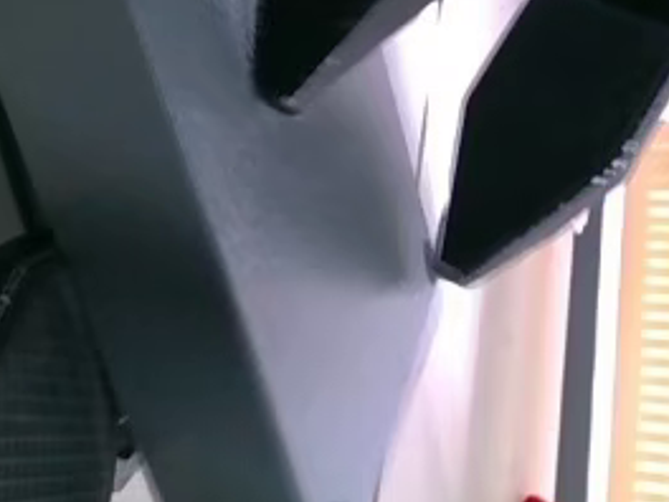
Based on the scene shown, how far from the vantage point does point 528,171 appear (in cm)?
14.7

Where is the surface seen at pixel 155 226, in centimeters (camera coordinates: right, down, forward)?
(-1.5, -0.2, 8.6)

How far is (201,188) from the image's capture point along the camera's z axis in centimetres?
8.5

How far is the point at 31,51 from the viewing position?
3.19 inches

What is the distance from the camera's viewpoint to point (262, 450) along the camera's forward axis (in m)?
0.094

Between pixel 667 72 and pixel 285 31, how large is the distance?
83 mm

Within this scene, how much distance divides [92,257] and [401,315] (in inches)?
2.96

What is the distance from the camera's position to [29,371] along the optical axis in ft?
0.252

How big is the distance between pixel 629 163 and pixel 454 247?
29 mm

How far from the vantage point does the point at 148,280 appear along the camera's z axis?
0.290 ft

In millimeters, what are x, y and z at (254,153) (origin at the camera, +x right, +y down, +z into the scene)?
(-8, -10, 97)

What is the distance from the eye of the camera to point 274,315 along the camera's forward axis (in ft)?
0.318

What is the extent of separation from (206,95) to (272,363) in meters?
0.026

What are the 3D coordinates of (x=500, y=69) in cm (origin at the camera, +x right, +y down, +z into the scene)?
(2.5, -2.8, 14.9)

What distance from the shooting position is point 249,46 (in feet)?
0.327

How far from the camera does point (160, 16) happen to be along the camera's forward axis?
0.271 feet

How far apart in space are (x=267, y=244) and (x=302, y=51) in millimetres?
21
